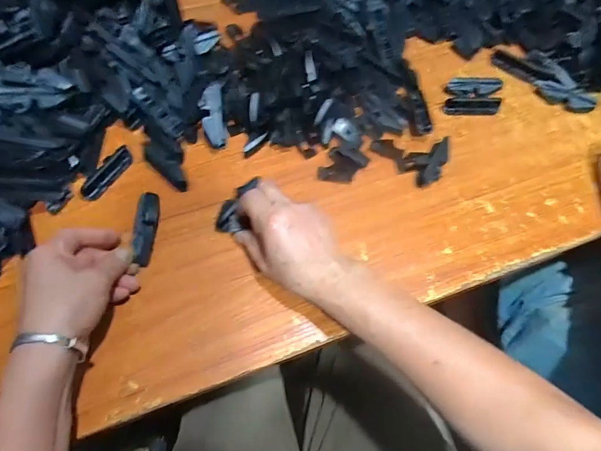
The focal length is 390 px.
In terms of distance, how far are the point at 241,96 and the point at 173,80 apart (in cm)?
8.3

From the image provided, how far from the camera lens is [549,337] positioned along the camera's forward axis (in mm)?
475

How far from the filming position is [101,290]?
13.04 inches

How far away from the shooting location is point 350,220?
0.435m

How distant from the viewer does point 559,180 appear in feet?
1.553

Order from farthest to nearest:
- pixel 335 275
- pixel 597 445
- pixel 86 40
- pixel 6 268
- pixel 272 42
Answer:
pixel 272 42 > pixel 86 40 > pixel 6 268 > pixel 335 275 > pixel 597 445

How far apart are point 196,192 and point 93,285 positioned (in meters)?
0.159

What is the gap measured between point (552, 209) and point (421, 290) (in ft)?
0.631

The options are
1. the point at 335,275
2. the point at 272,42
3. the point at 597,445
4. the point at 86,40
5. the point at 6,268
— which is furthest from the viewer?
the point at 272,42

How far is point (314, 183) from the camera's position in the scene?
1.492 feet

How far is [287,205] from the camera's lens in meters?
0.357

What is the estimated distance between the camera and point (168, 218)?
0.428m

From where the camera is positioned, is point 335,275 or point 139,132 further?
point 139,132

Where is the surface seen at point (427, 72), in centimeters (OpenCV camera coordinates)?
(17.6, -21.2, 54.9)

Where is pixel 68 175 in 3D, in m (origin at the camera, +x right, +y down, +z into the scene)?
(-0.250, -0.054, 0.420)

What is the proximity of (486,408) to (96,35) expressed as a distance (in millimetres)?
539

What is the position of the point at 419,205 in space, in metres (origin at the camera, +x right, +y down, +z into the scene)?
(0.134, -0.023, 0.447)

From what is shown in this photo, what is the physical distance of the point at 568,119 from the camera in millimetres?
509

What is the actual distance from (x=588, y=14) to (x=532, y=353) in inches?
17.79

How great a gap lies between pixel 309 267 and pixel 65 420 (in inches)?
8.81

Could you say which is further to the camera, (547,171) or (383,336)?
(547,171)

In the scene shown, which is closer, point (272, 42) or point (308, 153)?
point (308, 153)

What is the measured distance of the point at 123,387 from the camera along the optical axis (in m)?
0.350
